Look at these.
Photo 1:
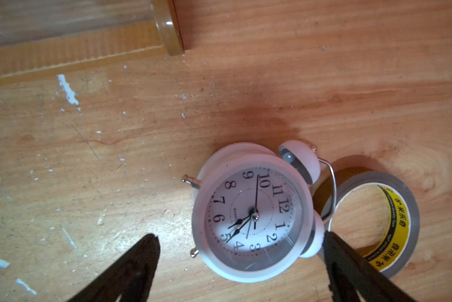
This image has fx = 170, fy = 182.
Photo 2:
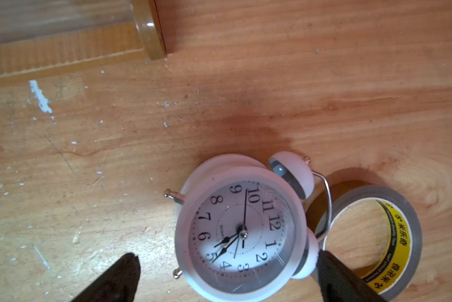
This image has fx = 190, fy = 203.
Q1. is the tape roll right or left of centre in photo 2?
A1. right

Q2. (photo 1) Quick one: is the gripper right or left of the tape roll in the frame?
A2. left

